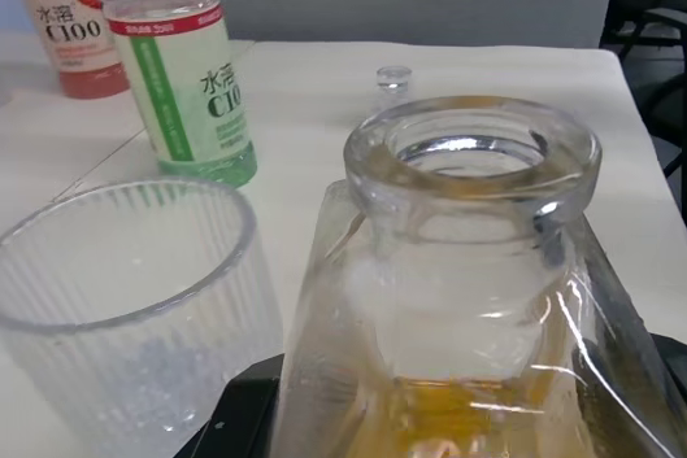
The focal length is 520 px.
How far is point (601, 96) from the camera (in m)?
0.439
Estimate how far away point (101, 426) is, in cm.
12.9
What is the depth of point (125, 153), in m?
0.370
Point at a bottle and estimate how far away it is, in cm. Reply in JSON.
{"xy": [172, 39], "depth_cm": 27.0}
